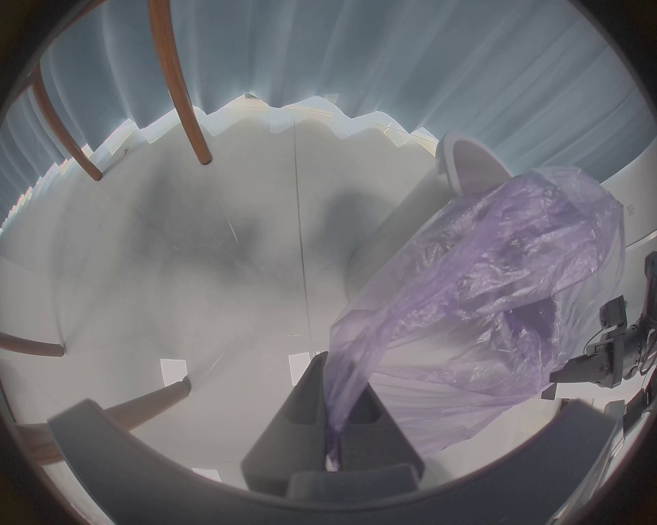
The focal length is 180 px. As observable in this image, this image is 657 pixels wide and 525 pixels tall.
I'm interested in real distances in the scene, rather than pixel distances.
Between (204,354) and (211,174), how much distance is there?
0.32 metres

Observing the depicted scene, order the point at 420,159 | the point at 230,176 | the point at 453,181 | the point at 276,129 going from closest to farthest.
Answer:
1. the point at 453,181
2. the point at 230,176
3. the point at 276,129
4. the point at 420,159

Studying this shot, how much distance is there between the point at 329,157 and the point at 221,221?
0.27 meters

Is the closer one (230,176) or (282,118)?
(230,176)

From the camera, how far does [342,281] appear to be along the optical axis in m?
0.30

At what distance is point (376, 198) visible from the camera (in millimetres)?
369

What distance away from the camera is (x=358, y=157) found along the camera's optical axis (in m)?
0.39

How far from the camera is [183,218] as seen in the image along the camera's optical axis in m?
0.25

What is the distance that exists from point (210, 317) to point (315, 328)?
6.43 inches

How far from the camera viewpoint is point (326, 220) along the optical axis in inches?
12.65

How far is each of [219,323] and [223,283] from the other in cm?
6.1

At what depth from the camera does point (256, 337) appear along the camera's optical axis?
24.1 cm

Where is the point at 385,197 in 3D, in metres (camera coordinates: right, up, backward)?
(0.128, 0.149, -0.378)

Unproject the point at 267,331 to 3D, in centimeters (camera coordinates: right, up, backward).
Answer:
(-9.1, -10.2, -24.8)

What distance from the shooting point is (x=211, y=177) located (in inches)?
11.18

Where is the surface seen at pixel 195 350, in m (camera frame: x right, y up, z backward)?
(-0.201, -0.131, -0.211)

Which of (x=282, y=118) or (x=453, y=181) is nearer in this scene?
(x=453, y=181)

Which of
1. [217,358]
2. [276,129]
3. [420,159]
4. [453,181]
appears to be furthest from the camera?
[420,159]

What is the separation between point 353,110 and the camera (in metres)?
0.37

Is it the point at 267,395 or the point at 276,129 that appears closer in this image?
the point at 267,395

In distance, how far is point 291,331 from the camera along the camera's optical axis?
0.841 feet

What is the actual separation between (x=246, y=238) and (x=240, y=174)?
14.0 cm

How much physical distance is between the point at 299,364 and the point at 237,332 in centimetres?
10.5
